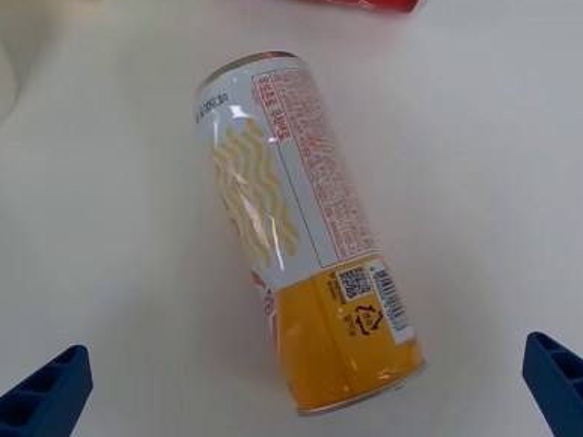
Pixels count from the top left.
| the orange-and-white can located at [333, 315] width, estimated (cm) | 4.5 |
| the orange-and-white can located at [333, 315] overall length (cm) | 13.0 |
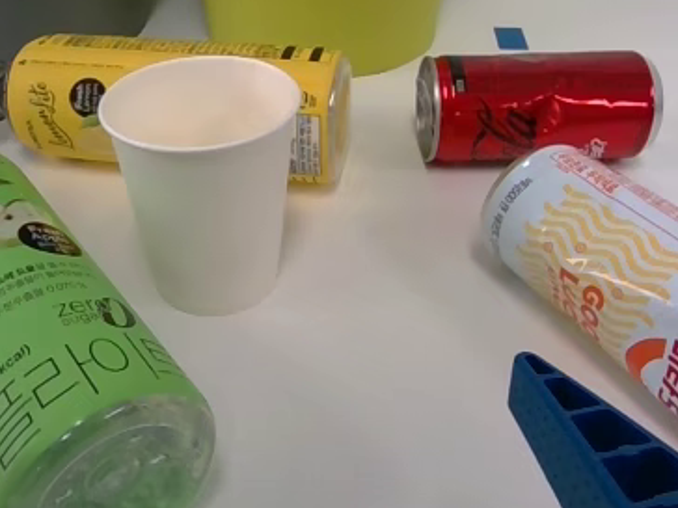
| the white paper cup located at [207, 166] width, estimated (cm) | 5.6 |
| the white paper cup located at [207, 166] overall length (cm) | 10.0 |
